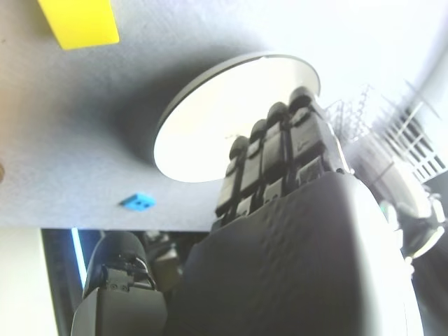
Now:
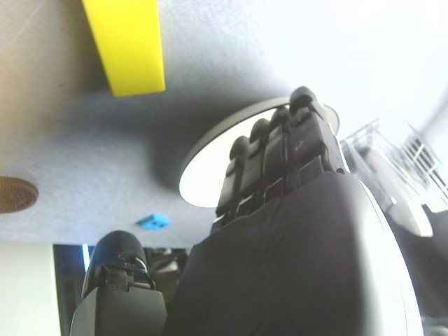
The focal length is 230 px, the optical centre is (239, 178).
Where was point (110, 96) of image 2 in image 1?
[62, 53]
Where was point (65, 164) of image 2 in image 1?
[27, 137]
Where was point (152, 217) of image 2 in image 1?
[135, 196]
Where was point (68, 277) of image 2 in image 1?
[60, 265]
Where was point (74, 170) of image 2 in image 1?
[39, 143]
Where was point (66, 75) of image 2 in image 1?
[7, 28]
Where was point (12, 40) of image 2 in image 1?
out of view
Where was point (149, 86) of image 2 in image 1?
[100, 36]
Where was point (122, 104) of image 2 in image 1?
[77, 63]
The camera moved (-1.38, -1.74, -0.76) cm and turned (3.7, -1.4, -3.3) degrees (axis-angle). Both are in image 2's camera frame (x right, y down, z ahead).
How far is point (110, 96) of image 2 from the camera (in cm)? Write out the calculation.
Match in image 1: (62, 53)
Lens distortion: small
Corrected for the turn = (62, 53) rotated by (-3.7, 1.4, 3.3) degrees = (83, 64)
Disparity in y = 64 - 96 = -32 px
Pixels from centre = 64 - 178 = -114 px
Depth = (focal length * move down - pixels from centre * move ahead) / disparity = (230 * (-1.74) - (-114) * (-0.76)) / (-32) = (-400.2 - 86.64) / (-32) = -486.84 / (-32) = 15.2 cm
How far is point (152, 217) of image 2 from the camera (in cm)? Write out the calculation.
Match in image 1: (135, 196)
Lens distortion: small
Corrected for the turn = (135, 196) rotated by (-3.7, 1.4, 3.3) degrees = (140, 205)
Disparity in x = 140 - 152 = -12 px
Pixels from centre = 140 - 239 = -99 px
Depth = (focal length * move right - pixels from centre * move ahead) / disparity = (230 * (-1.38) - (-99) * (-0.76)) / (-12) = (-317.4 - 75.24) / (-12) = -392.64 / (-12) = 32.7 cm
